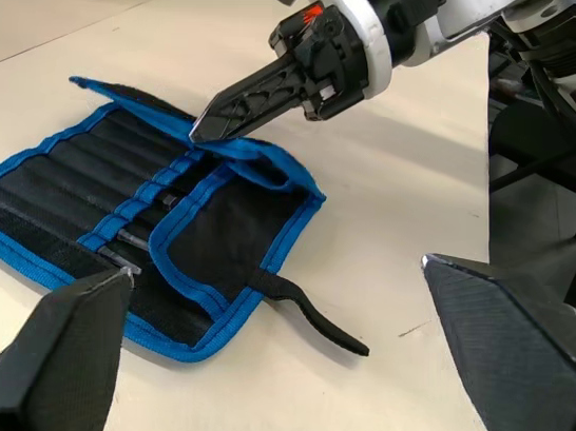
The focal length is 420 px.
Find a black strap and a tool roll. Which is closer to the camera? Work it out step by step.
Black strap: pixel (276, 288), depth ≈ 21.6 cm
Tool roll: pixel (204, 219), depth ≈ 23.8 cm
Compare the depths: 21.6 < 23.8
Closer: black strap
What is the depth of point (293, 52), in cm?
23.5
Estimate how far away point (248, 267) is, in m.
0.225
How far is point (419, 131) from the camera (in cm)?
37.1
